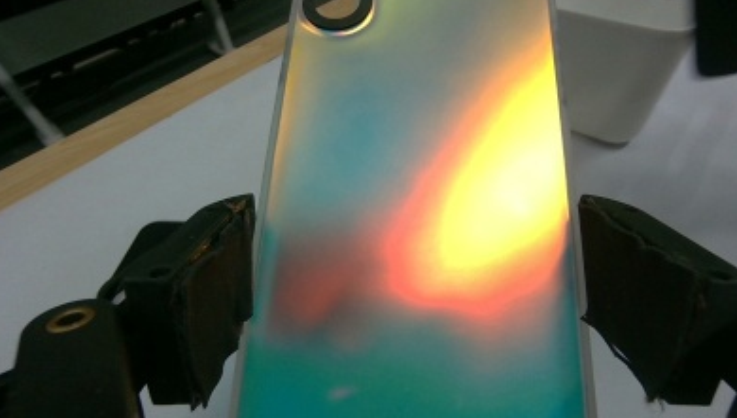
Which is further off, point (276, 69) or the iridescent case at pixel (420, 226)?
Point (276, 69).

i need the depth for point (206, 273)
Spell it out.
Three inches.

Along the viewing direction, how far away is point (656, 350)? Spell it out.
Three inches.

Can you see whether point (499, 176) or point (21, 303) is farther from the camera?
Point (21, 303).

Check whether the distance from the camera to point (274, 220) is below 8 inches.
Yes.

